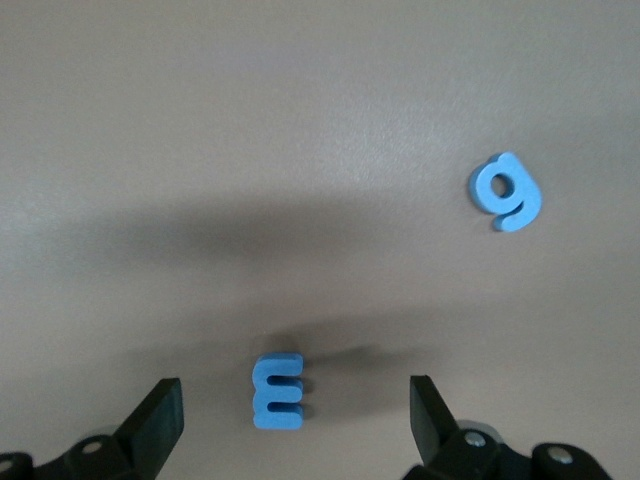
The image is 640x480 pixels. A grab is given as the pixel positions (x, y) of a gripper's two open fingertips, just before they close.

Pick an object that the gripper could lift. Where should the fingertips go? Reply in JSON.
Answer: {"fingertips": [[459, 224], [543, 163]]}

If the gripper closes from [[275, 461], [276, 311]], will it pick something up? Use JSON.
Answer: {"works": true}

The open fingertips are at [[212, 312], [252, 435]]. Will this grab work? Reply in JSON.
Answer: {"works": false, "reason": "slips"}

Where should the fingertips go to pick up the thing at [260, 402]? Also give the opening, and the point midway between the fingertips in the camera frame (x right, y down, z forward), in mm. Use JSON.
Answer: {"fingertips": [[232, 387], [323, 390]], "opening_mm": 45, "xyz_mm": [-22, 73, 192]}

